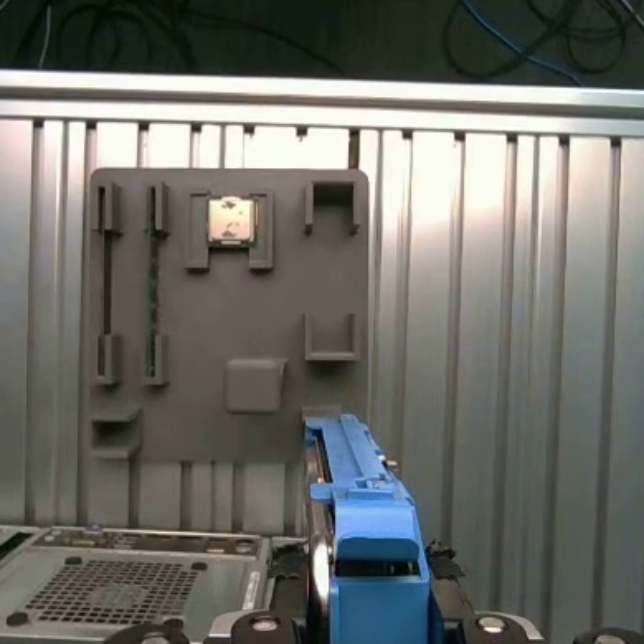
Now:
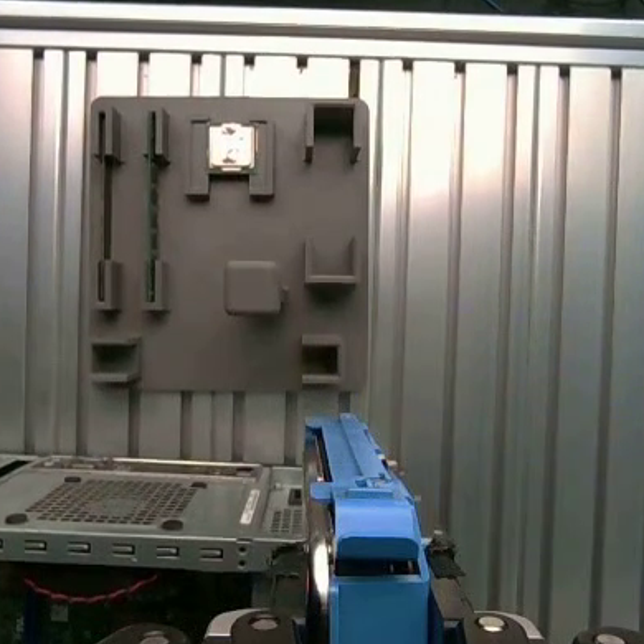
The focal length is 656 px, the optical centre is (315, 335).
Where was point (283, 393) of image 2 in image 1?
[282, 464]
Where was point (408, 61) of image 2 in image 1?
[408, 131]
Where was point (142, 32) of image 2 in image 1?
[142, 101]
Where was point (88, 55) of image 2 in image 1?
[88, 125]
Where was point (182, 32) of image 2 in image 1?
[181, 101]
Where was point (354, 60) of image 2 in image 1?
[353, 130]
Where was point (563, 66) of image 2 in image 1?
[563, 136]
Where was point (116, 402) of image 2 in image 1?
[116, 469]
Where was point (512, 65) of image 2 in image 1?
[512, 134]
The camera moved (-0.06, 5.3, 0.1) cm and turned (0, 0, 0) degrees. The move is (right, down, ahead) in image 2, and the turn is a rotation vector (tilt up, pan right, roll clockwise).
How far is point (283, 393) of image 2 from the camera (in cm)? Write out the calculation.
In image 1: (282, 464)
Lens distortion: small
With the camera's turn undone = (282, 464) rotated by (0, 0, 0) degrees = (282, 464)
Disparity in y = 464 - 393 = 71 px
Pixels from centre = 464 - 335 = 129 px
Depth = (focal length · move down - pixels from centre · move ahead) / disparity = (656 · 5.3 - 129 · 0.1) / 71 = (3476.8 - 12.9) / 71 = 3463.9 / 71 = 48.8 cm
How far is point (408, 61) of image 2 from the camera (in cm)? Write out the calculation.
In image 1: (408, 131)
Lens distortion: small
With the camera's turn undone = (408, 131) rotated by (0, 0, 0) degrees = (408, 131)
Disparity in y = 131 - 61 = 70 px
Pixels from centre = 131 - 335 = -204 px
Depth = (focal length · move down - pixels from centre · move ahead) / disparity = (656 · 5.3 - (-204) · 0.1) / 70 = (3476.8 - (-20.4)) / 70 = 3497.2 / 70 = 50.0 cm
